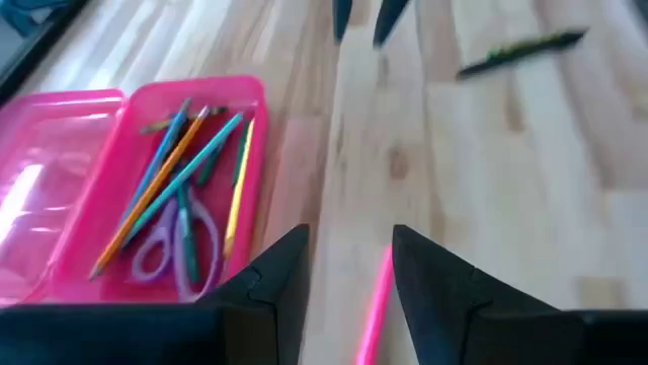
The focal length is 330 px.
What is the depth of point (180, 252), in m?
0.267
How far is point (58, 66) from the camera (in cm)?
44.2
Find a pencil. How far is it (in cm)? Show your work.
Position in the image: (113, 246)
Edges: (92, 279), (207, 107)
Span in the image = sqrt((207 - 92)^2 + (279 - 107)^2) = 207 px
Actual span: about 18.9 cm
Depth = focal length * actual span / span in the image = 330 * 18.9 / 207 = 30.1 cm
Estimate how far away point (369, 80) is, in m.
0.358
